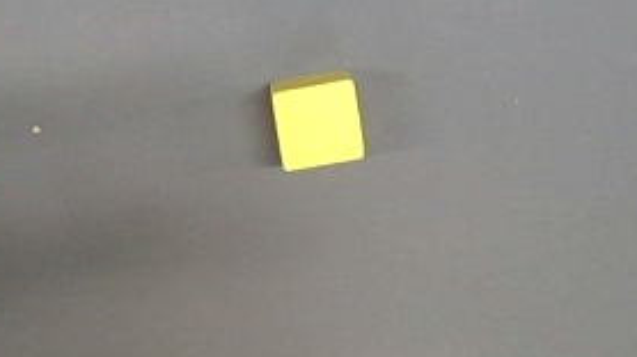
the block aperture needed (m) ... 0.053
